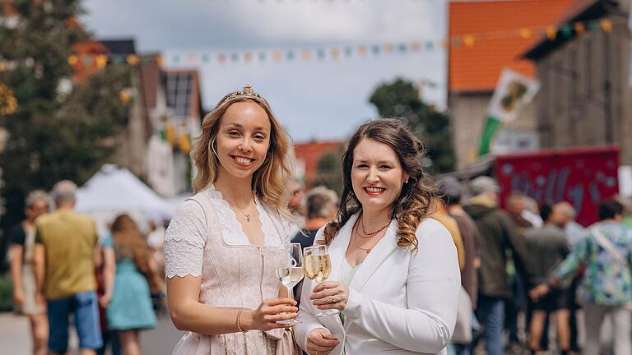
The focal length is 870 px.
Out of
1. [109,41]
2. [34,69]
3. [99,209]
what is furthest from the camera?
[109,41]

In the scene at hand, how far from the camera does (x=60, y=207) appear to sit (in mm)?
8523

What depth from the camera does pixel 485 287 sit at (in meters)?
8.84

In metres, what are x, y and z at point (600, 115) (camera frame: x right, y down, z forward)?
(8.84, -1.93, 27.02)

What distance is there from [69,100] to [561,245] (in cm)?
1536

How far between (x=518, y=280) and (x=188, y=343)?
8852 millimetres

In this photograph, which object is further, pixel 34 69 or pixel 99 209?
pixel 34 69

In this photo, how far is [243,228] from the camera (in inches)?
141

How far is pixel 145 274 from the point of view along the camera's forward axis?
8703mm

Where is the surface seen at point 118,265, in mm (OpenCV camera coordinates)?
(-1962, 877, 8609)

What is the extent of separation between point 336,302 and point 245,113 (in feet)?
2.83

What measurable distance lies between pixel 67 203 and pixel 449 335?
5847 mm

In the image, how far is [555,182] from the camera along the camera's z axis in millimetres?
15875

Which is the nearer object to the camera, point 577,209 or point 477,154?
point 577,209

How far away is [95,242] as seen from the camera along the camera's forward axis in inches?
340

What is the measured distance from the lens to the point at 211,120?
142 inches

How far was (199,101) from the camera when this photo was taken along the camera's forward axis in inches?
2709

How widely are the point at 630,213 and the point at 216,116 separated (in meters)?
6.36

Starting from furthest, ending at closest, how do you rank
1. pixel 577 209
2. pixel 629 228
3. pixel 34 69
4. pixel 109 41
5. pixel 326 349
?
1. pixel 109 41
2. pixel 34 69
3. pixel 577 209
4. pixel 629 228
5. pixel 326 349

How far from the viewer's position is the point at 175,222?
11.3ft

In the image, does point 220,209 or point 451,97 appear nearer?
point 220,209

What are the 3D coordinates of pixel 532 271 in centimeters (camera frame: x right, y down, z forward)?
(241, 105, 967)

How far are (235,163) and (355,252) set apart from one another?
630mm
